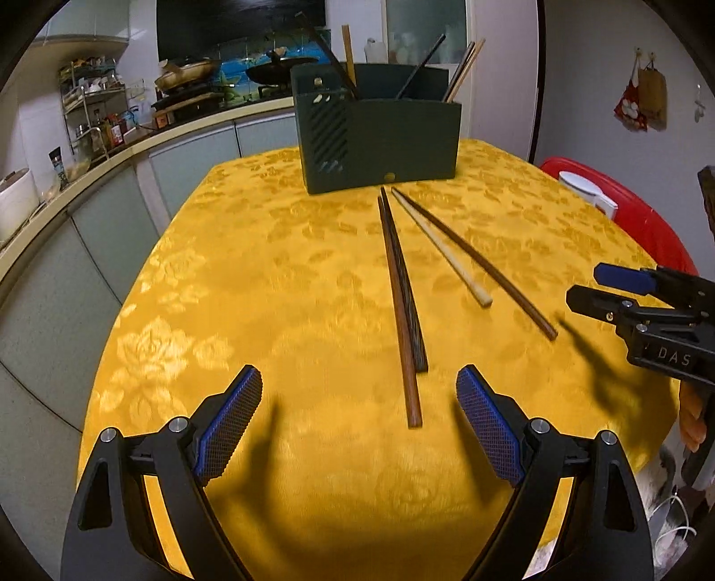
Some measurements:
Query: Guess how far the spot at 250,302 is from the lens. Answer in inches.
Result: ~7 in
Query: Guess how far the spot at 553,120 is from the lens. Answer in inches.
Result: ~55 in
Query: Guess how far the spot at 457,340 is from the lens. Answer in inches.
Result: ~6 in
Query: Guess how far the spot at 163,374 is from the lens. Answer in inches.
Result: ~6 in
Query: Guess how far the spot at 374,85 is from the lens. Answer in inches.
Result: ~11 in
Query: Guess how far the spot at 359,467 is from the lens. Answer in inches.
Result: ~4 in
